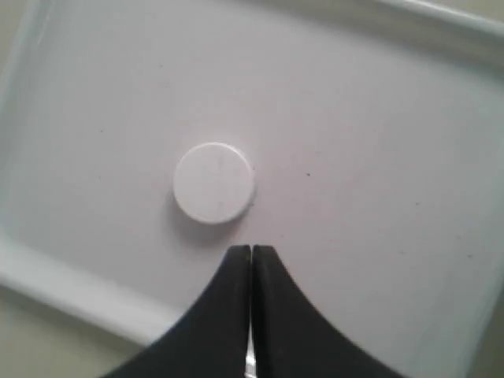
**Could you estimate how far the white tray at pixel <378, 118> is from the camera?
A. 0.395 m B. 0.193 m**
B.

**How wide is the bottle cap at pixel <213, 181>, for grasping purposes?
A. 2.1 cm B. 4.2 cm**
B.

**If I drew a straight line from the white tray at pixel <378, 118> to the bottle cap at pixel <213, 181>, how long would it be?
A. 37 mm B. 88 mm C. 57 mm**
B.

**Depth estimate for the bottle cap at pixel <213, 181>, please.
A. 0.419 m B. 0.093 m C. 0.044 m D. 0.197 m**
D.

